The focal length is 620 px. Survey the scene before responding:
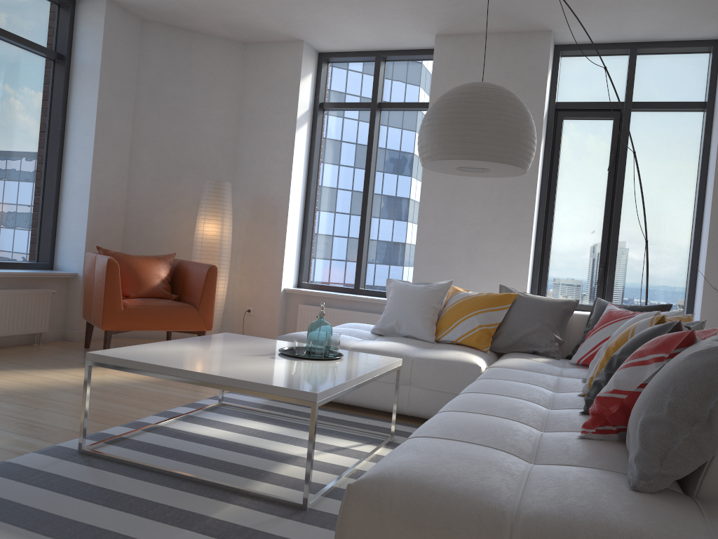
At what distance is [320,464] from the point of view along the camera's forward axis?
280 cm

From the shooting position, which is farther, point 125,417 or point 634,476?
point 125,417

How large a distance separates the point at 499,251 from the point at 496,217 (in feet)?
0.95

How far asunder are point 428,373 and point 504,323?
2.67 ft

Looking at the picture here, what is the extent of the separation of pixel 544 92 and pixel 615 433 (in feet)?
12.6

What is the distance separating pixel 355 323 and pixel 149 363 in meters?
2.47

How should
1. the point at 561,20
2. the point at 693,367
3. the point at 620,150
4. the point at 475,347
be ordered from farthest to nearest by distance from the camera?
the point at 620,150, the point at 561,20, the point at 475,347, the point at 693,367

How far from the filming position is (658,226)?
531 centimetres

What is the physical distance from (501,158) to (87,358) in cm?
206

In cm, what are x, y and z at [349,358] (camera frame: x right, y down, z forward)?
(-5, 45, 315)

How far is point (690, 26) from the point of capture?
486cm

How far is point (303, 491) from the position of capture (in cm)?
246

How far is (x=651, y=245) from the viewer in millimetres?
5325

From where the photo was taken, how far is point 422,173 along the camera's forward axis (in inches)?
219

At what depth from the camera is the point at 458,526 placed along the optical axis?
141 centimetres

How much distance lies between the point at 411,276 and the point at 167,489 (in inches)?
157

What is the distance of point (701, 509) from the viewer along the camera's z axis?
4.93ft

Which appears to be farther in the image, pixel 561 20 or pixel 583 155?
pixel 583 155

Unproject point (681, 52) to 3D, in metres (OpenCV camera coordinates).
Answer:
(2.73, -1.83, 5.26)

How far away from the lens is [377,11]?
5140 mm

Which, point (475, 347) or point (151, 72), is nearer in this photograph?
point (475, 347)

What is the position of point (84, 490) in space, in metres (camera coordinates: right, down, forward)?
(-1.00, 0.81, 2.27)

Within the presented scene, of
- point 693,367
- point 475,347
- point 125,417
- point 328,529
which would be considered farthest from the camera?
point 475,347
